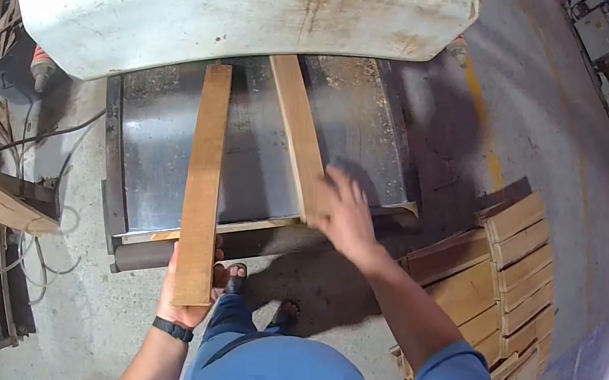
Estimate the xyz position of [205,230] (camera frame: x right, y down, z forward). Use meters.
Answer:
(-0.141, 0.057, 0.433)

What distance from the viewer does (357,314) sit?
1.479 m

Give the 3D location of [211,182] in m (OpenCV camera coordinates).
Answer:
(-0.141, -0.012, 0.468)

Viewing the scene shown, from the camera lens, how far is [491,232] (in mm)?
1359

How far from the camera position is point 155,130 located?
0.601 m

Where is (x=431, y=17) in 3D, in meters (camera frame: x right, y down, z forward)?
(0.239, -0.315, 0.474)

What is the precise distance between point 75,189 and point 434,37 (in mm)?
1639

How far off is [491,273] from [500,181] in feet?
2.768

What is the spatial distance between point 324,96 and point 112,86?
18.97 inches

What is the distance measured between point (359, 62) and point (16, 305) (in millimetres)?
1835

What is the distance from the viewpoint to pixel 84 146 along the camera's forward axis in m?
1.315

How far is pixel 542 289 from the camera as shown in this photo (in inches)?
52.60

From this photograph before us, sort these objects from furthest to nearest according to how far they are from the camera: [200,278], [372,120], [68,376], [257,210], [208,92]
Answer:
[68,376], [372,120], [257,210], [208,92], [200,278]

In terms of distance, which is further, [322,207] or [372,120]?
[372,120]

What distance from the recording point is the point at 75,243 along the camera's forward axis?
1234 mm

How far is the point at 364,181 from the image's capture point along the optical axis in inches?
27.04

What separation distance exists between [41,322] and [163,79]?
1550 millimetres

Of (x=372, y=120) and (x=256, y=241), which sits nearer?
(x=256, y=241)

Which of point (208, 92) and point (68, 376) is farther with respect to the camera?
point (68, 376)

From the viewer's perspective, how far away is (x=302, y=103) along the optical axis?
62.5cm

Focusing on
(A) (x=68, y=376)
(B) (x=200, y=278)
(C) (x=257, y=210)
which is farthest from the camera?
(A) (x=68, y=376)

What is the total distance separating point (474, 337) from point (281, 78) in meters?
1.449

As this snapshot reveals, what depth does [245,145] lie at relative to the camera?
64.0cm
